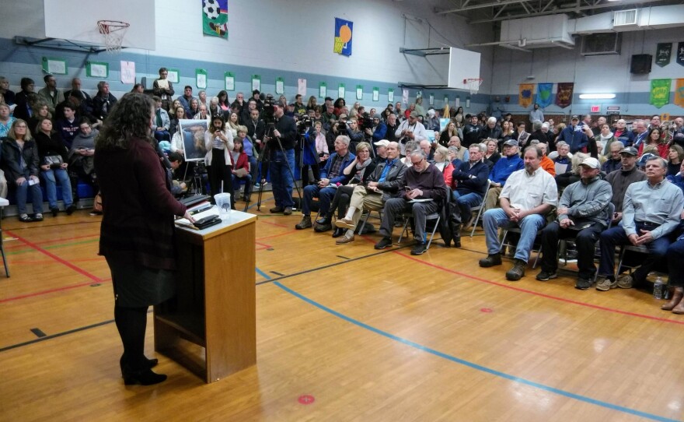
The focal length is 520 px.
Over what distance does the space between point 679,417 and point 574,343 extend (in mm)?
918

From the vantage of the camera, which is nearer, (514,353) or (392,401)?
(392,401)

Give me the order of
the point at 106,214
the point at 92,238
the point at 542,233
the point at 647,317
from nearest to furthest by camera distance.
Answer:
the point at 106,214 < the point at 647,317 < the point at 542,233 < the point at 92,238

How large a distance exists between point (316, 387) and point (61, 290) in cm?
264

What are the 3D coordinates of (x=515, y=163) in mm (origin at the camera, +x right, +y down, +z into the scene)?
(2251, -609, 6699)

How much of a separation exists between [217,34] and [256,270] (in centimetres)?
743

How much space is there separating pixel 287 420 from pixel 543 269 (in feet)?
11.1

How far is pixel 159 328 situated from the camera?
3232 mm

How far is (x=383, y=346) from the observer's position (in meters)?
3.39

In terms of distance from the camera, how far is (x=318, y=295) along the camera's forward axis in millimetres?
4340

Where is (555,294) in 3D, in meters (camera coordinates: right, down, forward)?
(1.89, 0.74, 4.59)

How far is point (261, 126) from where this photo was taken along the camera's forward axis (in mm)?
10125

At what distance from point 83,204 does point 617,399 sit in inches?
301

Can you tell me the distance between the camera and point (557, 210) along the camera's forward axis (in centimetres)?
510

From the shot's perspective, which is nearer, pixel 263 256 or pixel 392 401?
pixel 392 401

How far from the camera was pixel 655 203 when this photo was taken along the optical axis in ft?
15.3

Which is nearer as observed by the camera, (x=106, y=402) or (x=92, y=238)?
(x=106, y=402)

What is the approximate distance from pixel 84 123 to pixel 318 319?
5.87 m

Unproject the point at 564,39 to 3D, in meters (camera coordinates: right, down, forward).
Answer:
(6.90, -5.31, 16.03)

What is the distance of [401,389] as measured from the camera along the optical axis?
2.84m

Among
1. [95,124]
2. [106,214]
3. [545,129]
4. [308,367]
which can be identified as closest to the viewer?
[106,214]

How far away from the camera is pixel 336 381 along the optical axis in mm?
2908

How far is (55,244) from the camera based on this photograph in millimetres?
5797
